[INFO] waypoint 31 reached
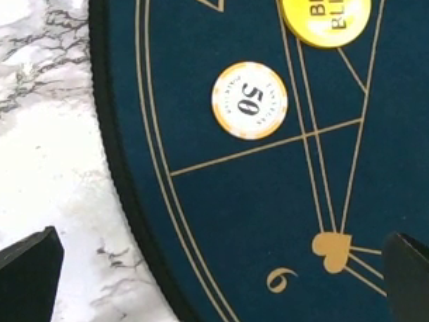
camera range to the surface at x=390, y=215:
30cm
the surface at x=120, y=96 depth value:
28cm
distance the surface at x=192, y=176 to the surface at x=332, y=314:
11cm
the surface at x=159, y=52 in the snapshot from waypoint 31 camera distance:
28cm
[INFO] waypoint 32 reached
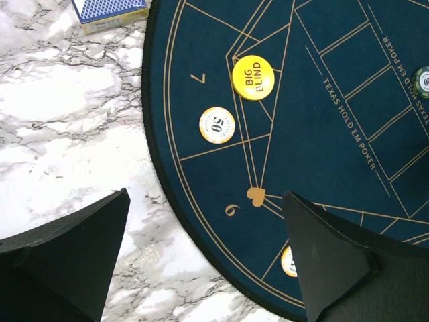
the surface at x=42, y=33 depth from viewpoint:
25cm
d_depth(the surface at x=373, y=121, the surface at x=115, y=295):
7cm
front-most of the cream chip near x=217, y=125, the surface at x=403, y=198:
the cream chip near x=217, y=125
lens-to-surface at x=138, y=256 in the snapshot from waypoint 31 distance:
28cm
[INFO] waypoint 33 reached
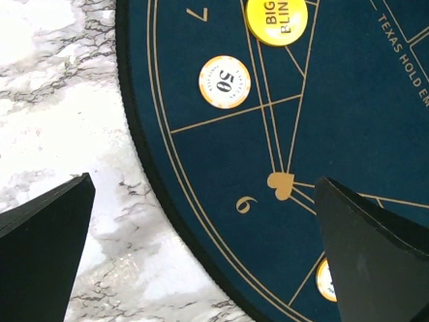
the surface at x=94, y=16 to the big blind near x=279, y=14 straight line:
14cm
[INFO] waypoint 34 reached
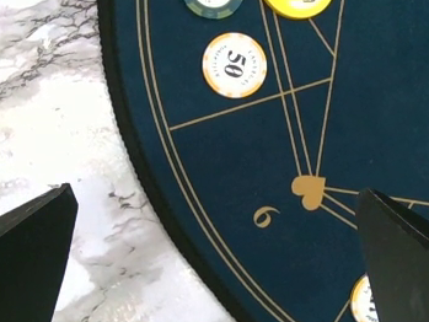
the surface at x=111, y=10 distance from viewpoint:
28cm
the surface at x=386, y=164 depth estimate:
32cm
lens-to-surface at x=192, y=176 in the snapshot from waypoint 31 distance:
28cm
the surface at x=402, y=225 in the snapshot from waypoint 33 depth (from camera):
10cm
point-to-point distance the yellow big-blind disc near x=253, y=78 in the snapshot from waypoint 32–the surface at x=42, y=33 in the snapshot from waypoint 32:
22cm
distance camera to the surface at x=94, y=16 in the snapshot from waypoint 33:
27cm
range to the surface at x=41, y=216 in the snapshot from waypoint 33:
11cm
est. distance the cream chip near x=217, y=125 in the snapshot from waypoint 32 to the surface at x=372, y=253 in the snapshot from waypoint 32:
24cm
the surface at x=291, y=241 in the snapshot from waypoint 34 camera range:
31cm
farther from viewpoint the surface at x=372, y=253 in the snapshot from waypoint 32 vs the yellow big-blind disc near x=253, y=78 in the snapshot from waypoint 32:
the yellow big-blind disc near x=253, y=78 in the snapshot from waypoint 32
